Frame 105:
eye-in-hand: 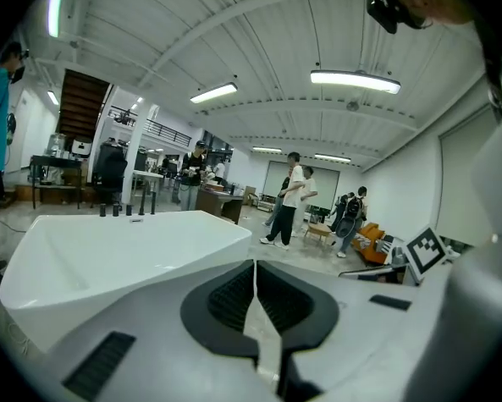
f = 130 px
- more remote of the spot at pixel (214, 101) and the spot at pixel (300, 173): spot at pixel (214, 101)
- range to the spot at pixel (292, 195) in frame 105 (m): 2.2
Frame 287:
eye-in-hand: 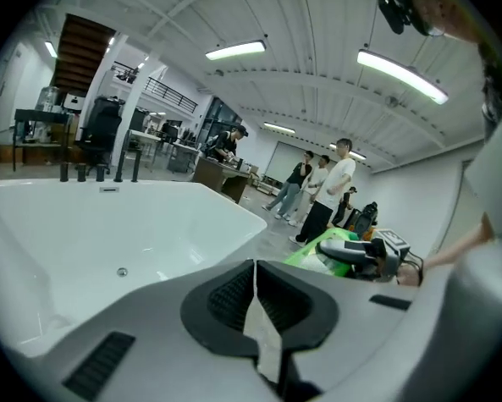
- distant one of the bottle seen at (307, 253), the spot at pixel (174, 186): spot at pixel (174, 186)
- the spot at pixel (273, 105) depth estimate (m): 3.4
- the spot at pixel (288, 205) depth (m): 3.0
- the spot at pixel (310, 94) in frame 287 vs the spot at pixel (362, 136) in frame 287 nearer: spot at pixel (310, 94) in frame 287
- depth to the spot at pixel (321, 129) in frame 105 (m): 3.0
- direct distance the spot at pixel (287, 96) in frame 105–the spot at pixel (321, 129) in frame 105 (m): 1.5
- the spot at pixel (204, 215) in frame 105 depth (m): 1.4
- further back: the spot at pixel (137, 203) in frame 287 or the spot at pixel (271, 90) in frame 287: spot at pixel (271, 90) in frame 287
